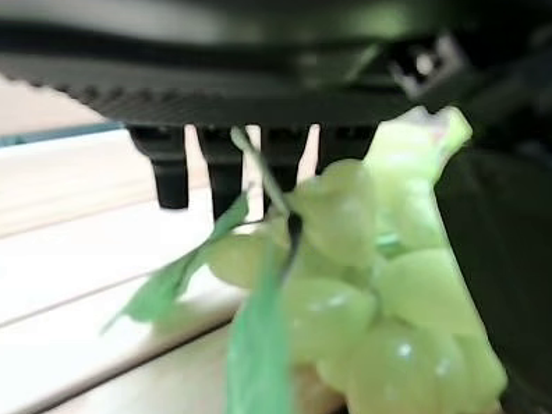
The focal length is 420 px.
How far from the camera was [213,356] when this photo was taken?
0.407 feet

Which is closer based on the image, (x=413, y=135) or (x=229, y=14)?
(x=229, y=14)

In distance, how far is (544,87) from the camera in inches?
2.46

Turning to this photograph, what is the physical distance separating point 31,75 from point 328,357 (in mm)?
96

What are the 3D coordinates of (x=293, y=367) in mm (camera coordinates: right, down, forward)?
(5, 45, 117)

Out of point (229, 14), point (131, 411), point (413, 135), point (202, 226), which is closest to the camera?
point (229, 14)

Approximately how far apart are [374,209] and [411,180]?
0.027 metres

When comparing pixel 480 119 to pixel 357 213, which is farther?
pixel 357 213

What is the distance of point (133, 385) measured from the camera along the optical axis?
0.120 metres

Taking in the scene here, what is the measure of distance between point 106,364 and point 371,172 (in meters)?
0.103

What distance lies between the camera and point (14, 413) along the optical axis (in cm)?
11.3

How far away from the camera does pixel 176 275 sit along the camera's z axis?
13.7cm

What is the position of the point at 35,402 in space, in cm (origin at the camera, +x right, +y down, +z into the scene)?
(-7.2, 5.8, 11.6)

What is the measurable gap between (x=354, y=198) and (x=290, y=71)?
61 millimetres

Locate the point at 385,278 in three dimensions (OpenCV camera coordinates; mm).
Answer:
(31, 20, 124)

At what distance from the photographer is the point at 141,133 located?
104mm

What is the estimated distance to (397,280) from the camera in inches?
4.78

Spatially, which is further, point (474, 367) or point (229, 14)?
point (474, 367)

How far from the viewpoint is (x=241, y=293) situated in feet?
0.466

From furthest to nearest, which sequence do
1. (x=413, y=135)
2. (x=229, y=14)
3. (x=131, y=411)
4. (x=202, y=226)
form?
(x=202, y=226) > (x=413, y=135) > (x=131, y=411) > (x=229, y=14)

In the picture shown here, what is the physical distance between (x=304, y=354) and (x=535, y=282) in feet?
0.208

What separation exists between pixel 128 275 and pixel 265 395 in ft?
0.366

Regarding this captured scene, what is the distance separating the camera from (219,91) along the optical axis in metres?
0.067
